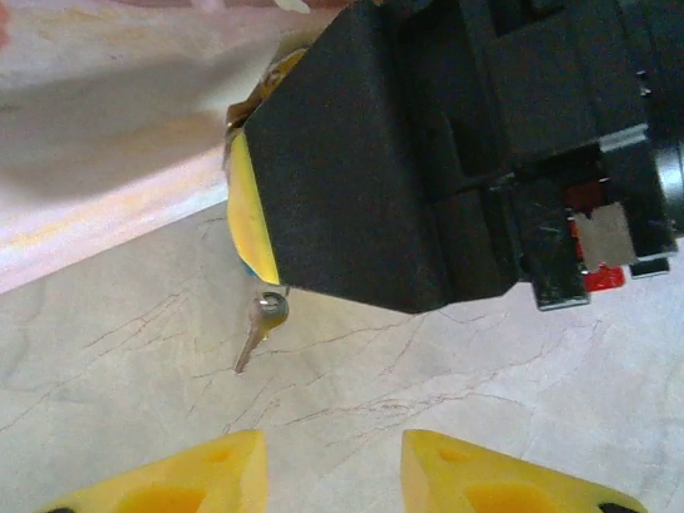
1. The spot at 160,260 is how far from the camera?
The spot at 160,260 sits about 15.8 centimetres away.
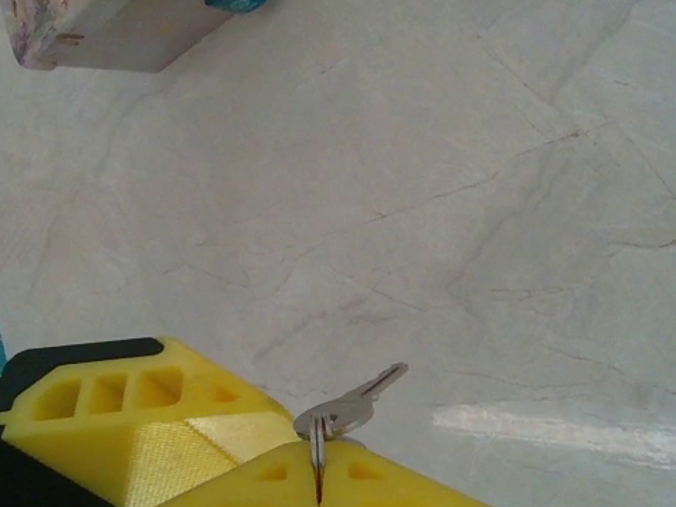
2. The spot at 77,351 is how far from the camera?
The spot at 77,351 sits about 13.2 centimetres away.
